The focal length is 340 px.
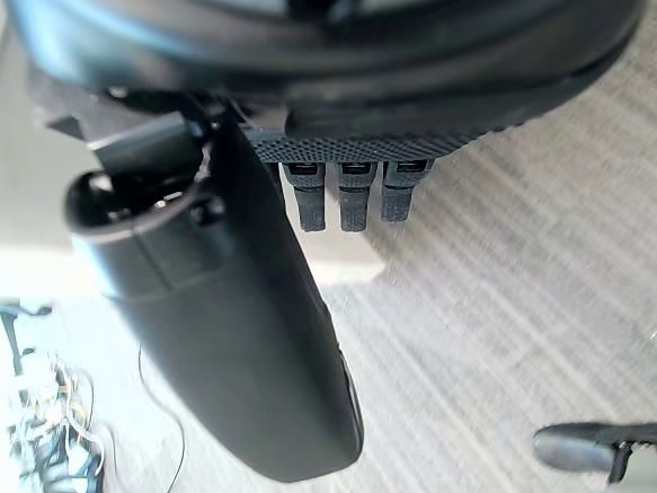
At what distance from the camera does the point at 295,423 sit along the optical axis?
0.063 meters

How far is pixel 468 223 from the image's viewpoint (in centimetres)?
60.1

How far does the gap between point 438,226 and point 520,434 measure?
367 mm

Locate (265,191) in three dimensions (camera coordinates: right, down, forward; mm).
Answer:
(-10, -9, 55)

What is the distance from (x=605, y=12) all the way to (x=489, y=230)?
23.05 inches

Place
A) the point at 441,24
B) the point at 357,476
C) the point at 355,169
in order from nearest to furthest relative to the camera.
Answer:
the point at 441,24 → the point at 355,169 → the point at 357,476

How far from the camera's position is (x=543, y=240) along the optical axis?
540 mm

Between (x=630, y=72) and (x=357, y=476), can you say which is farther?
(x=357, y=476)

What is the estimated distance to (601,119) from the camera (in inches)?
20.04

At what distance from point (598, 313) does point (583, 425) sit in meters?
0.169

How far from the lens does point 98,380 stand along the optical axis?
4.579ft

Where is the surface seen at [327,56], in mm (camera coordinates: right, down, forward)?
(0, -23, 43)

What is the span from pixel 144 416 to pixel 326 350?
1.422 m

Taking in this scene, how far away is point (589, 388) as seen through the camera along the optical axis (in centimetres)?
49.8

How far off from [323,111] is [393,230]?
0.641 m

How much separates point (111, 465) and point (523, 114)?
1767mm

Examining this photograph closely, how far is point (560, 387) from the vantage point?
0.517 meters

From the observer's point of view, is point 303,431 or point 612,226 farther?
point 612,226

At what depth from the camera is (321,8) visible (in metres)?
0.040

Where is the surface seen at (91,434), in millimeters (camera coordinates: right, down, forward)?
(-987, 786, 1403)

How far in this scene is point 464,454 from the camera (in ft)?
1.927

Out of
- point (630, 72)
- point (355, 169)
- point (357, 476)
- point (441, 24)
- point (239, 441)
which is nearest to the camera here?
point (441, 24)

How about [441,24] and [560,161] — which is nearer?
[441,24]
